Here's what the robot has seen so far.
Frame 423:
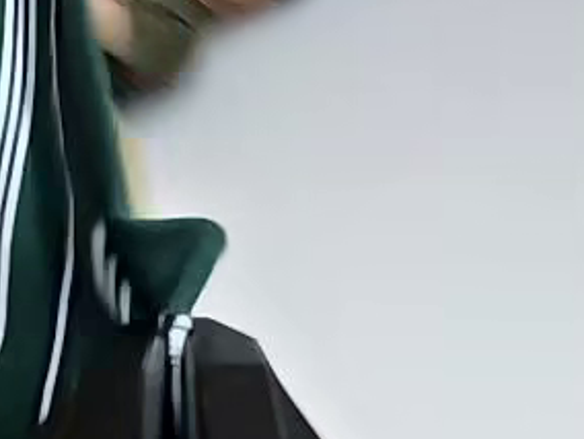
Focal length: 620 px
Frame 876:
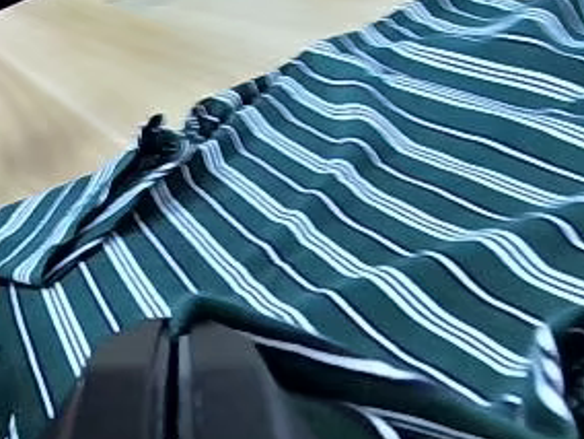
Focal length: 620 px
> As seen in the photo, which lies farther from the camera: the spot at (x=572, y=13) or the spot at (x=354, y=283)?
the spot at (x=572, y=13)
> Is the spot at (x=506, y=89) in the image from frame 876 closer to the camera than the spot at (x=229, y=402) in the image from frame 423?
nope
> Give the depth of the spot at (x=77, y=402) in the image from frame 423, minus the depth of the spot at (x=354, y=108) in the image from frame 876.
-10.3 in
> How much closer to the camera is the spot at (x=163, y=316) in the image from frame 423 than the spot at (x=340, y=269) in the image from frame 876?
5.6 in
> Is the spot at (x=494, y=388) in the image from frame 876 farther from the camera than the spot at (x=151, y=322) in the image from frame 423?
yep
